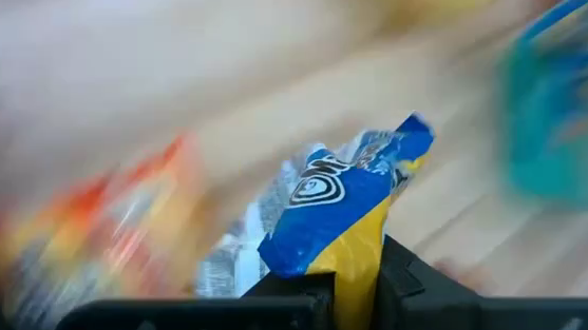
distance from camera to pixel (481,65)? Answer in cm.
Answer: 35.7 cm
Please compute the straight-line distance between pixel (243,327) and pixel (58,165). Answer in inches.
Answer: 10.5 in
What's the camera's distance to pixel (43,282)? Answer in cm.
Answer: 19.2 cm
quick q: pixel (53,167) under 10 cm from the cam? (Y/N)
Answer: N
